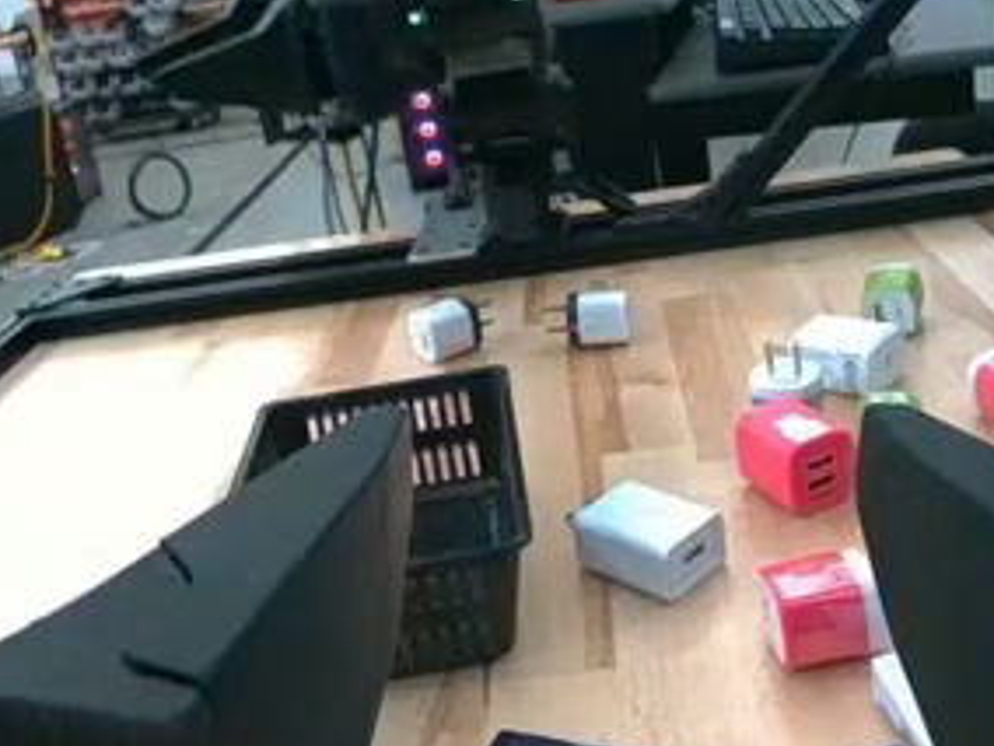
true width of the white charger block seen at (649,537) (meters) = 0.035
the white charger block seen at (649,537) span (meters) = 0.056
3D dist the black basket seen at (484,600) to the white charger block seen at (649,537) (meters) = 0.067
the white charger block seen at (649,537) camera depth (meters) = 0.419
